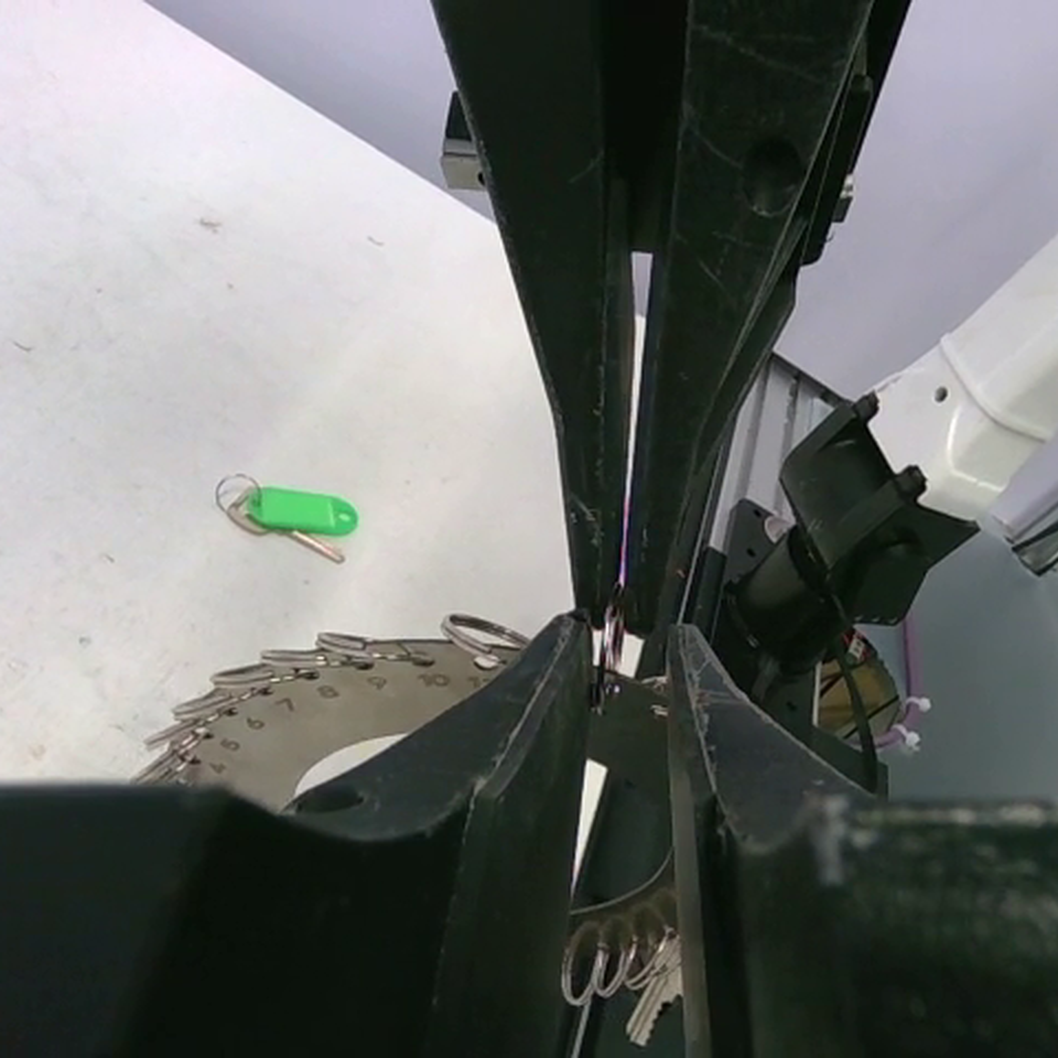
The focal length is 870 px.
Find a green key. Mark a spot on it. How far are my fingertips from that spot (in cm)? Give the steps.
Where the fingertips would meet: at (625, 639), depth ≈ 14.9 cm
Green key: at (278, 508), depth ≈ 38.4 cm
Forward = object depth − fingertip depth = 38.4 − 14.9 = 23.5 cm
Right of the fingertips ≈ -16.2 cm
Down from the fingertips ≈ -3.1 cm
Total distance = √(forward² + right² + down²) = √(23.5² + (-16.2)² + (-3.1)²) = 28.7 cm
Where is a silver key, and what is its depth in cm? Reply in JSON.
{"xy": [234, 508], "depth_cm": 37.8}
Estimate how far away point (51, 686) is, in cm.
29.6
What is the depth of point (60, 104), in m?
0.484
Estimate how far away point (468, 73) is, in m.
0.108
